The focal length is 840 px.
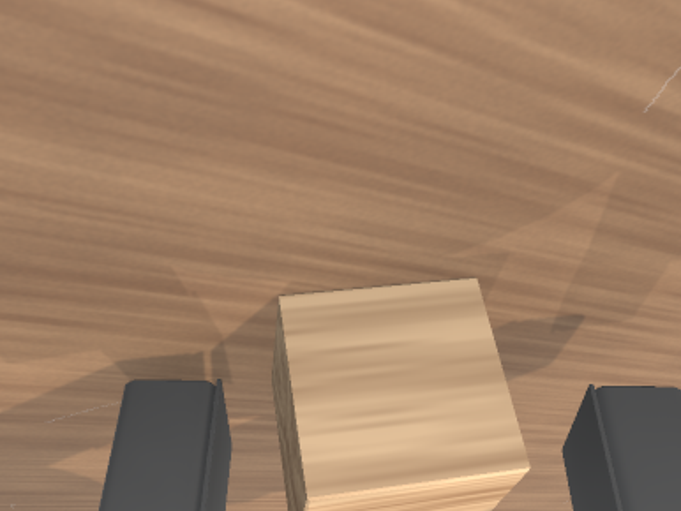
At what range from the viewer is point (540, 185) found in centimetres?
10.0

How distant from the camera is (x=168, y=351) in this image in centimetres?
12.1

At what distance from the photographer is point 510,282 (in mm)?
120

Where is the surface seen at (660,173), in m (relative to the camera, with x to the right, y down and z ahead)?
(0.039, -0.010, 0.101)

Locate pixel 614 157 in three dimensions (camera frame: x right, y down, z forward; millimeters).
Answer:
(32, -11, 97)

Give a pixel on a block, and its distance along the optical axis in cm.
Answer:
(390, 413), 10.4 cm

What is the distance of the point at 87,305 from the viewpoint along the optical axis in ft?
0.349

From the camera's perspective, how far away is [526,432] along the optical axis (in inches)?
7.18

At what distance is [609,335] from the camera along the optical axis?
143mm

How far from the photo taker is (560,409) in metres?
0.173

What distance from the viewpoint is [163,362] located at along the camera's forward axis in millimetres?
124
